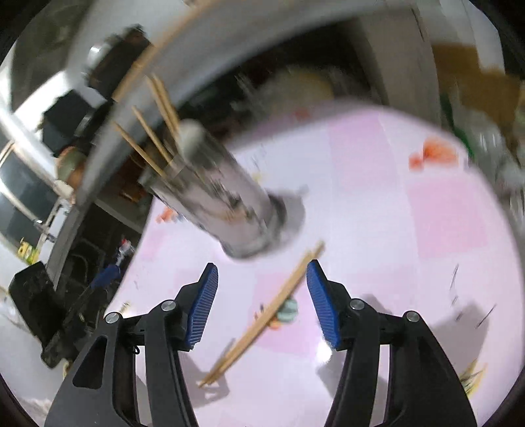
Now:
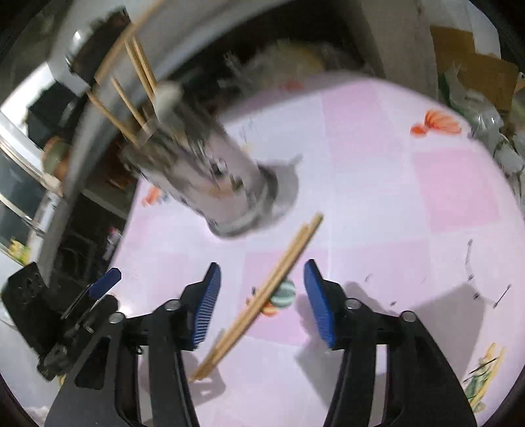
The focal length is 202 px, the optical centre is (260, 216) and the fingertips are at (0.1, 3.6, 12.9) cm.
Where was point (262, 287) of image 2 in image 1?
[269, 304]
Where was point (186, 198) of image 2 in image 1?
[203, 224]
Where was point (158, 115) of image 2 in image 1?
[184, 153]
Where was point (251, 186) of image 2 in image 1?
[261, 214]
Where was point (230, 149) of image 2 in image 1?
[245, 183]
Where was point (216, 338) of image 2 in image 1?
[226, 347]
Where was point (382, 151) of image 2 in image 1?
[381, 182]
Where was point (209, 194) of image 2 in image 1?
[224, 221]
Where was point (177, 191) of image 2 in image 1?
[195, 218]
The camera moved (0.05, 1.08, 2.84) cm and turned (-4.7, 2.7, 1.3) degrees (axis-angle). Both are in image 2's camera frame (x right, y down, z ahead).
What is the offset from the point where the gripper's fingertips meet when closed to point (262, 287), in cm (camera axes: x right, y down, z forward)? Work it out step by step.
Match in image 1: (269, 304)
Lens distortion: small
With the camera's turn undone = (269, 304) rotated by (4.7, -2.7, -1.3) degrees = (261, 285)
Shift in y = 285 − 287 = -2 px, too small to triangulate
Estimated depth ≈ 19.7 cm
Right of the camera ≈ 0.3 cm
Down from the camera ≈ 7.2 cm
Offset = (right, down, depth) − fingertips = (0.3, 7.2, 19.7) − (0.1, 3.6, 12.9) = (0.2, 3.6, 6.8) cm
Is that point where the fingertips would close? no
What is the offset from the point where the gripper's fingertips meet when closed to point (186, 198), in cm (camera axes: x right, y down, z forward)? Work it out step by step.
Match in image 1: (203, 224)
Lens distortion: too large to triangulate
Estimated depth ≈ 20.0 cm
Right of the camera ≈ -7.7 cm
Down from the camera ≈ -1.9 cm
Offset = (right, down, depth) − fingertips = (-7.7, -1.9, 20.0) − (0.1, 3.6, 12.9) = (-7.8, -5.5, 7.1) cm
Is that point where the fingertips would close? no
